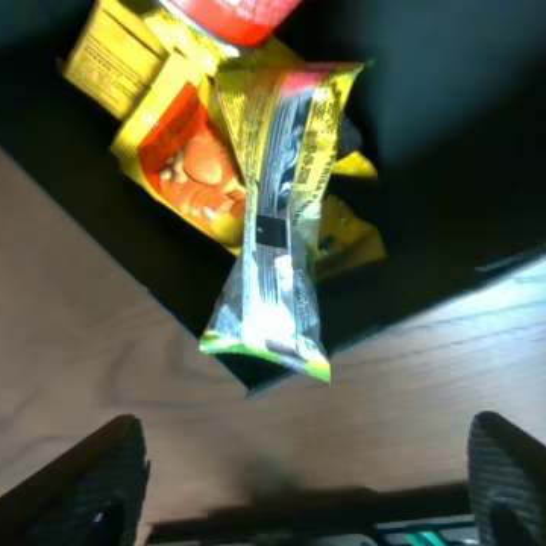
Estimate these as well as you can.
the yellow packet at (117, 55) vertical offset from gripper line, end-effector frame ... up by 2.7 inches
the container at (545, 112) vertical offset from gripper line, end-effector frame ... up by 1.9 inches
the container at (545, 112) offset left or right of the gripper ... right by 3.7 inches
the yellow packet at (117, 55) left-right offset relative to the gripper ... left by 3.0 inches
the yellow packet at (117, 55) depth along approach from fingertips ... 5.9 inches
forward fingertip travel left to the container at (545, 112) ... 5.0 inches
